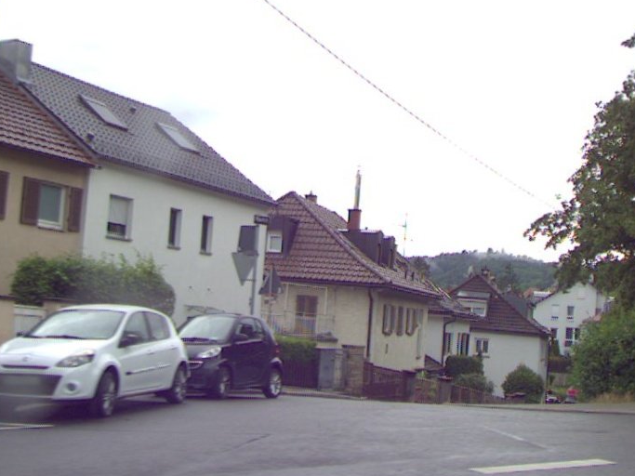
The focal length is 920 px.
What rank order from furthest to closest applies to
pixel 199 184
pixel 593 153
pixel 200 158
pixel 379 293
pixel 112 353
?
pixel 379 293 → pixel 200 158 → pixel 199 184 → pixel 593 153 → pixel 112 353

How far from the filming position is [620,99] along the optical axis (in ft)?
70.3

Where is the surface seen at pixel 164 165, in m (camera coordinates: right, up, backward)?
(-4.32, 1.96, -25.56)

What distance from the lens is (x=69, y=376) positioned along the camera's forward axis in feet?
38.1

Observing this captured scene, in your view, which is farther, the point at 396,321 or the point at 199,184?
the point at 396,321

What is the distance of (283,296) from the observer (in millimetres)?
36654

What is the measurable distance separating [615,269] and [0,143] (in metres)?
15.5

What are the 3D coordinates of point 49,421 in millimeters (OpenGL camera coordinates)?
(-3343, -2197, -11197)

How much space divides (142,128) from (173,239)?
148 inches

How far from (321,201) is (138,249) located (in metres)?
20.3

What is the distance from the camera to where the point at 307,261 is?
36415 millimetres

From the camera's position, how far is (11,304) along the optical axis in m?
16.6

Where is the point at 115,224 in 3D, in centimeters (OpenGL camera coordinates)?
(-544, 33, -2438)

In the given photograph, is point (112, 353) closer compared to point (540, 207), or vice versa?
point (112, 353)

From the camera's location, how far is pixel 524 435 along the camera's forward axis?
991 cm

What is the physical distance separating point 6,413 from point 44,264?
22.8 feet

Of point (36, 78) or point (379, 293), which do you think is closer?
point (36, 78)

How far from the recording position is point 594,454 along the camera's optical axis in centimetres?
857

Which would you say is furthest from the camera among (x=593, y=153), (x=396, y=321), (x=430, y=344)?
(x=430, y=344)

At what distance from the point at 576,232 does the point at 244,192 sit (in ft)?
35.8

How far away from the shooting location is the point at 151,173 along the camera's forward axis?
2495cm

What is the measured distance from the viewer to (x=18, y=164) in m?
21.1

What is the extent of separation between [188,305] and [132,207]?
3608 millimetres
